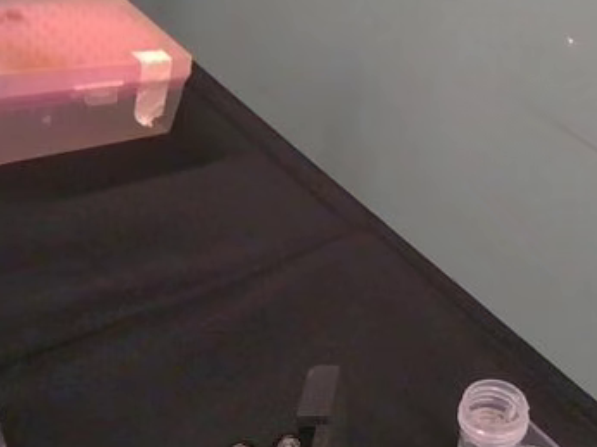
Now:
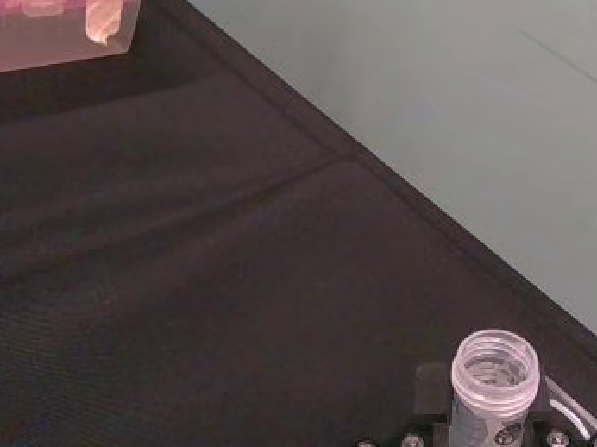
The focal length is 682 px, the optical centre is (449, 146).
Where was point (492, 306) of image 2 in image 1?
[495, 365]
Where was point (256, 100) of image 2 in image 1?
[281, 176]
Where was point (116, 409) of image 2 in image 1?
out of view
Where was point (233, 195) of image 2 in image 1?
[261, 263]
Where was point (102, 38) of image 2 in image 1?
[148, 121]
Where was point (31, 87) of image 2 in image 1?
[87, 165]
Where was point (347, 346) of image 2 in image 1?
[362, 401]
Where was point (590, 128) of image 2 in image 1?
[593, 196]
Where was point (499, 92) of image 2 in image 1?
[506, 161]
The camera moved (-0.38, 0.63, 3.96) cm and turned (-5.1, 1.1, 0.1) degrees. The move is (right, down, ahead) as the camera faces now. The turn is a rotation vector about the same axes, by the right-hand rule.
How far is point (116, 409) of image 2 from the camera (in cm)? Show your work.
Match in image 1: out of view, so can't triangulate
Estimated depth: about 22.1 cm
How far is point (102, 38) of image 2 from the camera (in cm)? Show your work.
Match in image 1: (148, 121)
Lens distortion: small
Without the rotation = (148, 121) rotated by (5.1, -1.1, -0.1) degrees = (130, 60)
Parallax in x = 130 - 102 = 28 px
Pixels from centre = 130 - 449 = -319 px
Depth = (focal length * move right - pixels from centre * move ahead) / parallax = (682 * (-0.38) - (-319) * 3.96) / 28 = (-259.16 - (-1263.24)) / 28 = 1004.08 / 28 = 35.9 cm
